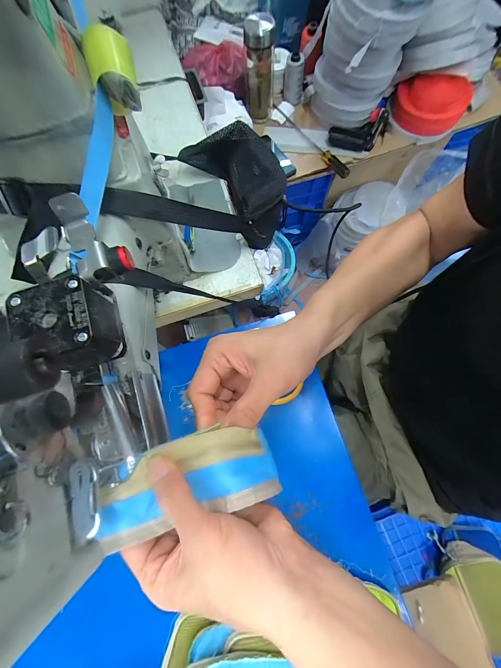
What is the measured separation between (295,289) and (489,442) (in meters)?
0.892

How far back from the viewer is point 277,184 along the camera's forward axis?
413 mm

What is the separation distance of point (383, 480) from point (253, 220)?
46.7 centimetres

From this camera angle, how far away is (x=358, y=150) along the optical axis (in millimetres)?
823

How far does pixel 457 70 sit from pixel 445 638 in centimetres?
127.8

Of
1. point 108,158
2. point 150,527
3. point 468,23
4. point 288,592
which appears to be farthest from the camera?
point 468,23

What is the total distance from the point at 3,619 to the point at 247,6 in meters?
1.472

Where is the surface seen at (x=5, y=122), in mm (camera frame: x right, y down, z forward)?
(-181, -156, 203)

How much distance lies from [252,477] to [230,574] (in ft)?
0.185

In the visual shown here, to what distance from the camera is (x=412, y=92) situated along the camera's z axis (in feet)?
2.537

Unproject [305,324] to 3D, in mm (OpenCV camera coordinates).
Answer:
(49, -9, 249)

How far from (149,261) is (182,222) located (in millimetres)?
60

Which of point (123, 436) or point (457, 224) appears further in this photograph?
point (457, 224)

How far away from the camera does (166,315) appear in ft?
1.391

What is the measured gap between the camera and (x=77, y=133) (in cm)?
22.9

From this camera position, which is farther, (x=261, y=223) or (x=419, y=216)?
(x=261, y=223)

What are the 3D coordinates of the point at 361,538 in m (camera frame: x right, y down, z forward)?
(0.170, 0.314, 0.422)

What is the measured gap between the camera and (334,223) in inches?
40.41

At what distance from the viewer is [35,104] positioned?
7.99 inches

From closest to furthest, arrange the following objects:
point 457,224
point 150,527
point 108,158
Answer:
point 150,527, point 108,158, point 457,224

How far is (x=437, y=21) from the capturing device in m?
0.665

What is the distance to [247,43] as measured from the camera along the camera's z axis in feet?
2.434

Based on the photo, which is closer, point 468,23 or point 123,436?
point 123,436
